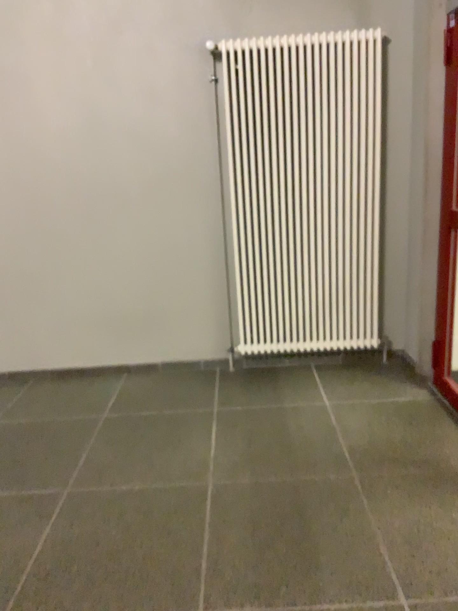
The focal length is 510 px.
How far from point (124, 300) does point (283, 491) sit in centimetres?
186

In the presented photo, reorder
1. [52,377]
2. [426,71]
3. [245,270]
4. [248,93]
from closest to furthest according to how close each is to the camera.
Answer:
[426,71], [248,93], [245,270], [52,377]

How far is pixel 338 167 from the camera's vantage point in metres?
3.24

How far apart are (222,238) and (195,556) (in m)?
2.08

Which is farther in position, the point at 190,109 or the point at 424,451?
the point at 190,109

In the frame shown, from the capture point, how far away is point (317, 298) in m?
3.48

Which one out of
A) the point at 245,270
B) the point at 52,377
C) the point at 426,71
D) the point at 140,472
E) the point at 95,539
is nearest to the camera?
the point at 95,539

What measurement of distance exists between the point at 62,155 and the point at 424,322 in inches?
99.6

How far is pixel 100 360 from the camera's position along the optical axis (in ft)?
12.2

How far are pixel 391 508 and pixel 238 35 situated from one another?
2.78m

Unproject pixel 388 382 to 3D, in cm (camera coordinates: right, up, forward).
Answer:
(104, -54, 333)

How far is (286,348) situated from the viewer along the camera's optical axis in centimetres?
361

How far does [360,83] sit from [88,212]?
1.92m

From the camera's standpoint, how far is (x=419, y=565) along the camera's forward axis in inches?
71.9

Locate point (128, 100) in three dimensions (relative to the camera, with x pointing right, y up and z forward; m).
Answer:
(-0.63, 1.26, 3.26)

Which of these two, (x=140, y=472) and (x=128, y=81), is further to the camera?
(x=128, y=81)

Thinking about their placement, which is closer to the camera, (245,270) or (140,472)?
(140,472)

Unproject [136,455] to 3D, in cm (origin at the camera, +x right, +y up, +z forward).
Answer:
(-48, -81, 265)

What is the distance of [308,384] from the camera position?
3.37 m

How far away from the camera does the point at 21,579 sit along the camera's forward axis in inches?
73.6

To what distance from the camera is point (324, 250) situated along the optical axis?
339 centimetres

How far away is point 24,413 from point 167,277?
127 centimetres

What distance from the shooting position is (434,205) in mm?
2859
